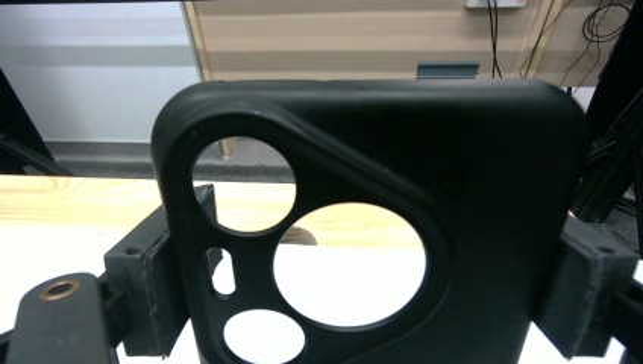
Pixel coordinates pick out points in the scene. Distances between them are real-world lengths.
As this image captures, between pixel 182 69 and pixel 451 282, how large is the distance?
1.37 metres

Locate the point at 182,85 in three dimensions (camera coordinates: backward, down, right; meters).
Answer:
(-1.282, -0.380, -0.536)

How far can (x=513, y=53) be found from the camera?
110.9 cm

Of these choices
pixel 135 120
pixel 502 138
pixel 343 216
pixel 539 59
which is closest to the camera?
pixel 502 138

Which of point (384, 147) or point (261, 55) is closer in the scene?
point (384, 147)

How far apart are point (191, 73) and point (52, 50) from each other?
0.53m

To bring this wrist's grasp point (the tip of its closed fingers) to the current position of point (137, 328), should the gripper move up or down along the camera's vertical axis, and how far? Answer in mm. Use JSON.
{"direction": "down", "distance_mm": 22}

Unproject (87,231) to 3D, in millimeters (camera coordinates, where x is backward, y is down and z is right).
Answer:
(-269, 40, -191)

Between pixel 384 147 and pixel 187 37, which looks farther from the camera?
pixel 187 37

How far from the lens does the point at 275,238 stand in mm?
69

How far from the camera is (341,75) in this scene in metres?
1.24

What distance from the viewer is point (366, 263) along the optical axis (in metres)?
0.23

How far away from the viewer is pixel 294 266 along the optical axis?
0.23 m

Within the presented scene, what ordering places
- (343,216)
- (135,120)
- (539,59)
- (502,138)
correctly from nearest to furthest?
(502,138), (343,216), (539,59), (135,120)

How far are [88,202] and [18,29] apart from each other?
53.56 inches

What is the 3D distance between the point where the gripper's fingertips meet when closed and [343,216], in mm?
176

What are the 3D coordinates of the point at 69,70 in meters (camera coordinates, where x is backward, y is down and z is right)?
(-1.273, -0.439, -0.979)

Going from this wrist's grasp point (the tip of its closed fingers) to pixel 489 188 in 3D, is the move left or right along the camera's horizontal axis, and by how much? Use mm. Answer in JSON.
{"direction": "right", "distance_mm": 24}

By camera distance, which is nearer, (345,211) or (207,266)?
(207,266)

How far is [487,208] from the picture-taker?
6.6cm

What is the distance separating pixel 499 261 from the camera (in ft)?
0.23

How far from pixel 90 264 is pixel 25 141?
1334 mm

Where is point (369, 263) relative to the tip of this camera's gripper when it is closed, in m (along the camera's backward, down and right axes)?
(-0.122, 0.049, 0.026)

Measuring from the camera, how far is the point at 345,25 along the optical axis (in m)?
1.12

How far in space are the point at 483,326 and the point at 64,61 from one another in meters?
1.64

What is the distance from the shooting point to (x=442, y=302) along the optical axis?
0.07m

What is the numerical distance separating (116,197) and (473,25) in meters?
1.16
